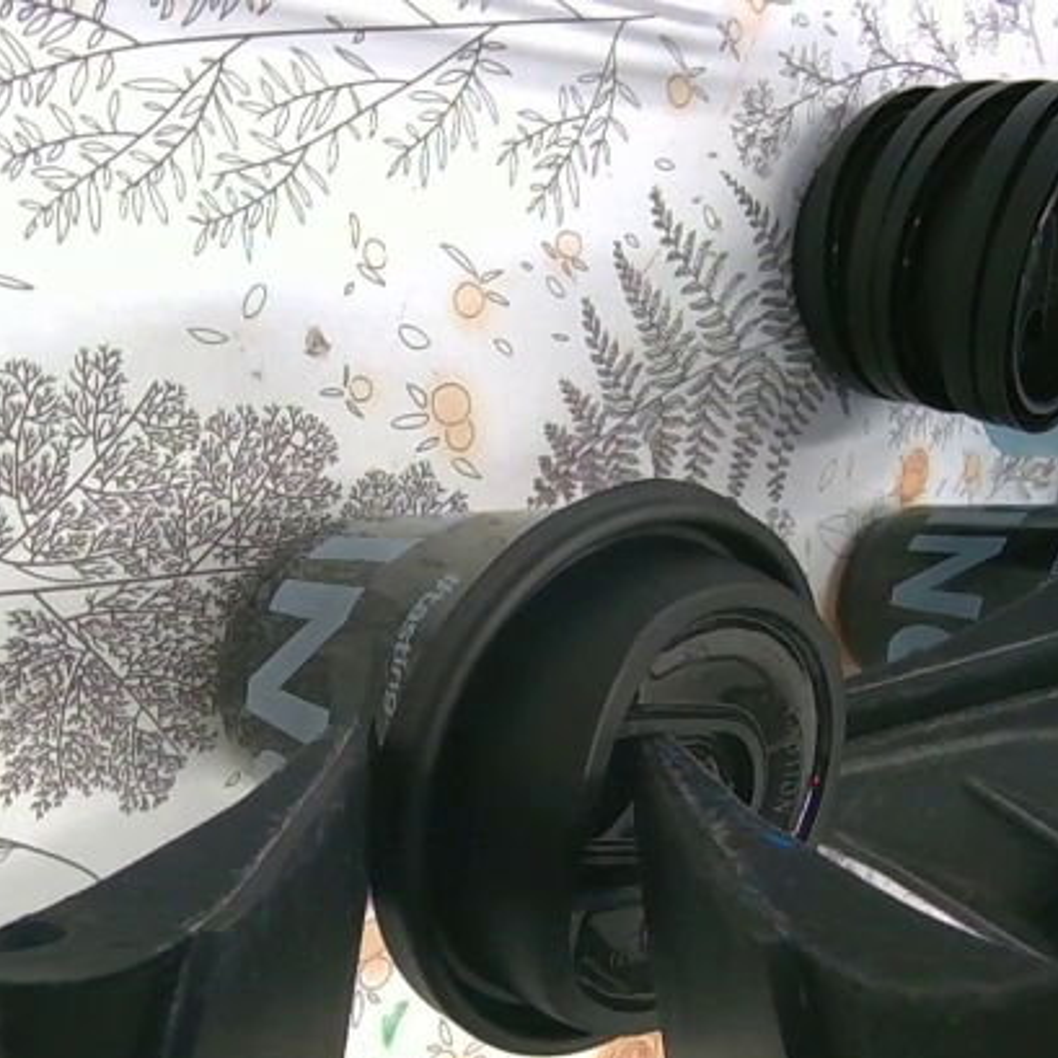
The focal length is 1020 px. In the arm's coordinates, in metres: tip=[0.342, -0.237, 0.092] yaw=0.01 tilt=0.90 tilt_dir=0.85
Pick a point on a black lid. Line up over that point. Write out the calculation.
Black lid: at (557, 779)
Spot straight below the gripper: (327, 675)
Gap right in the picture: about -0.005 m (measured parallel to the ground, though from here the point appears right of the landing spot)
Gap up in the picture: about 0.003 m
Picture right, in the arm's axes = (cos(yaw), sin(yaw)) = (cos(0.01), sin(0.01)) = (1.000, 0.010)
Picture up, in the arm's axes = (-sin(yaw), cos(yaw)) = (-0.010, 1.000)
Move = gap right * picture right + gap up * picture up = -0.005 * (1.000, 0.010) + 0.003 * (-0.010, 1.000) = (-0.005, 0.003) m
Goal = tip + move = (0.342, -0.237) + (-0.005, 0.003) = (0.337, -0.234) m
Length of the move = sqrt((-0.005)^2 + 0.003^2) = 0.006 m
Lined up before the move (within 0.02 m)? 0.006 < 0.02, so yes
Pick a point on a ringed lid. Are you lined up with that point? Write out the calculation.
Ringed lid: at (984, 247)
Spot straight below the gripper: (327, 675)
Gap right in the picture: about 0.170 m
Gap up in the picture: about 0.084 m
Picture right, in the arm's axes = (cos(yaw), sin(yaw)) = (cos(0.01), sin(0.01)) = (1.000, 0.010)
Picture up, in the arm's axes = (-sin(yaw), cos(yaw)) = (-0.010, 1.000)
Move = gap right * picture right + gap up * picture up = 0.170 * (1.000, 0.010) + 0.084 * (-0.010, 1.000) = (0.169, 0.086) m
Goal = tip + move = (0.342, -0.237) + (0.169, 0.086) = (0.511, -0.151) m
Length of the move = sqrt(0.169^2 + 0.086^2) = 0.190 m
Lined up (within 0.02 m)? 0.190 >= 0.02, so no
